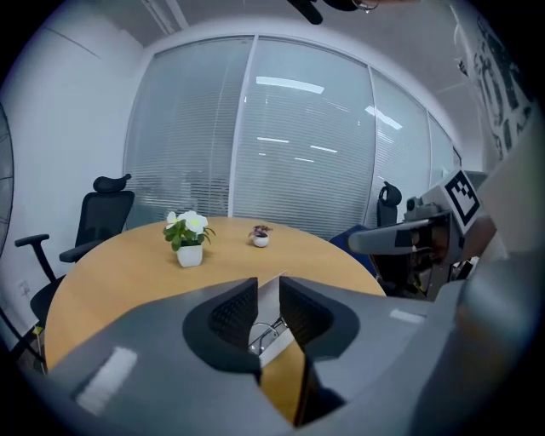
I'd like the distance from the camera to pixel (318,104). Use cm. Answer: around 74.9cm
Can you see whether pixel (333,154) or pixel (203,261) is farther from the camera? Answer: pixel (333,154)
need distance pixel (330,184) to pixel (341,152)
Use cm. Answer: around 26.4cm
